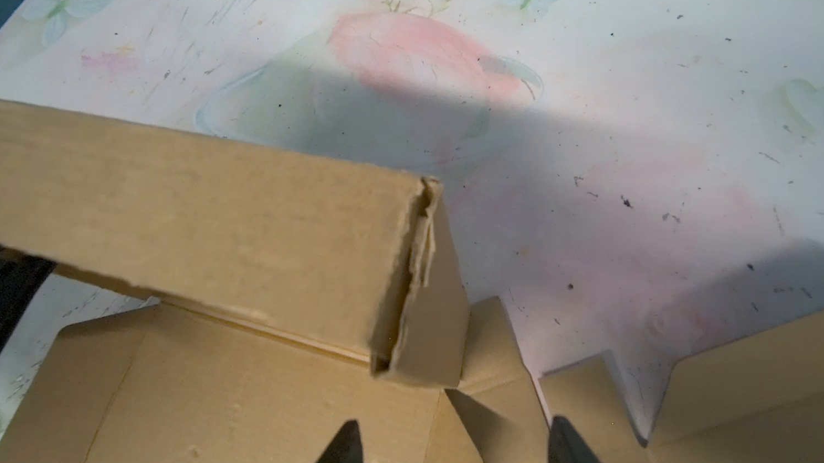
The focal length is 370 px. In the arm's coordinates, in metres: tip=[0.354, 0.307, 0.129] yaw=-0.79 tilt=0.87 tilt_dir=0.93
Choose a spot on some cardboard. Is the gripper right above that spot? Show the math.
Cardboard: at (814, 422)
Going straight down, the gripper lands at: (484, 412)
Offset right in the picture ≈ 0.156 m
Offset up in the picture ≈ -0.004 m
Picture right, in the arm's axes = (cos(yaw), sin(yaw)) = (cos(-0.79), sin(-0.79)) = (0.704, -0.710)
Picture up, in the arm's axes = (-sin(yaw), cos(yaw)) = (0.710, 0.704)
Move = offset right * picture right + offset up * picture up = 0.156 * (0.704, -0.710) + (-0.004) * (0.710, 0.704) = (0.107, -0.114) m
Target = tip + move = (0.354, 0.307) + (0.107, -0.114) = (0.461, 0.193) m
Length of the move = sqrt(0.107^2 + (-0.114)^2) = 0.156 m
Lined up (within 0.02 m)? 0.156 >= 0.02, so no
